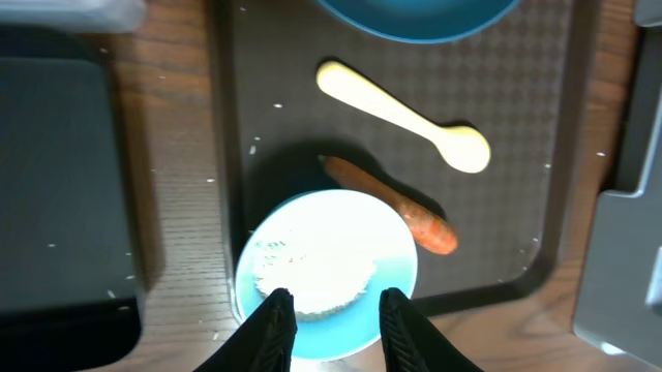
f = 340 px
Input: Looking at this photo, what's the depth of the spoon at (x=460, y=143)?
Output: about 26.6 cm
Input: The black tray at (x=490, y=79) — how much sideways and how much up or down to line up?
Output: 12.7 cm to the right; 3.2 cm up
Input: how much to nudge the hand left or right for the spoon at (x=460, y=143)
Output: 10.1 cm to the right
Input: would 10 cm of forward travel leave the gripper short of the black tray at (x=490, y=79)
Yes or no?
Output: yes
